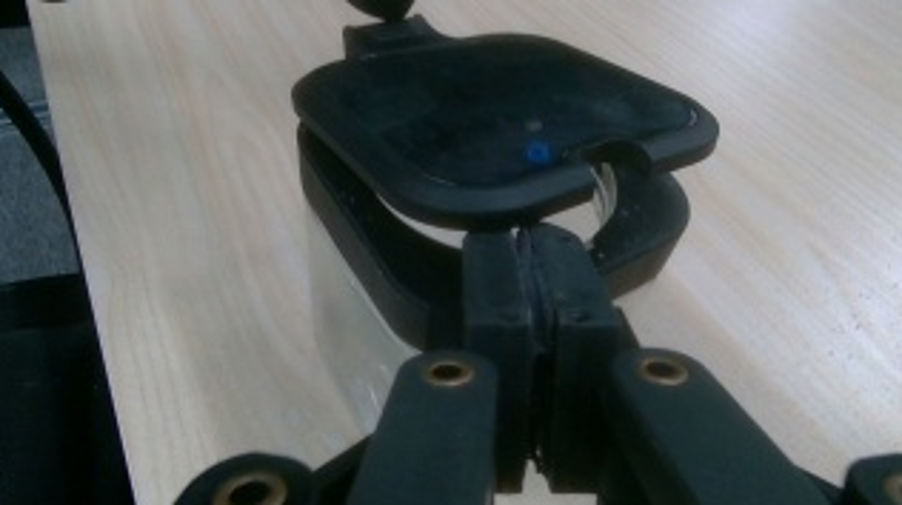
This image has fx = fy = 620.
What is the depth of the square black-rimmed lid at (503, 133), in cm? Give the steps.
Physical size ≈ 9.1 cm
Edges: (296, 101), (690, 163)
Size in pixels = √((690 - 296)² + (163 - 101)²) = 399 px
Depth = focal length · physical size / size in pixels = 620 · 9.1 / 399 = 14.1 cm
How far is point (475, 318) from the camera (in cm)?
8.0
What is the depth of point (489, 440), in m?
0.061
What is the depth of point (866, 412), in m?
0.208
